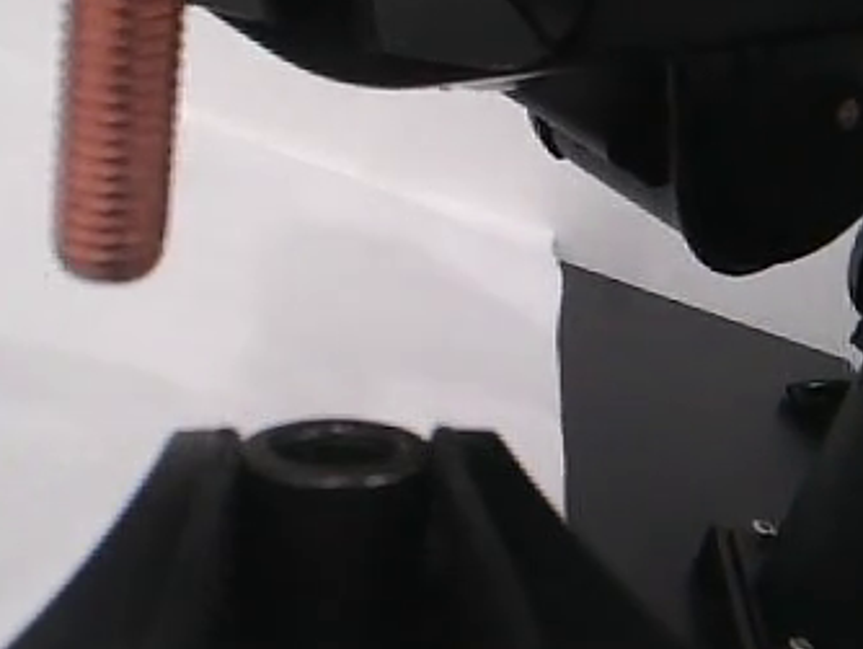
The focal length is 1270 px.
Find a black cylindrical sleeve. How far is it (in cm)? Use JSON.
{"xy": [332, 645], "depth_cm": 9.9}
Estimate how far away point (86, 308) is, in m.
0.483
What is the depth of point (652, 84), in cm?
24.0
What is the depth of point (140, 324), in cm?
48.4
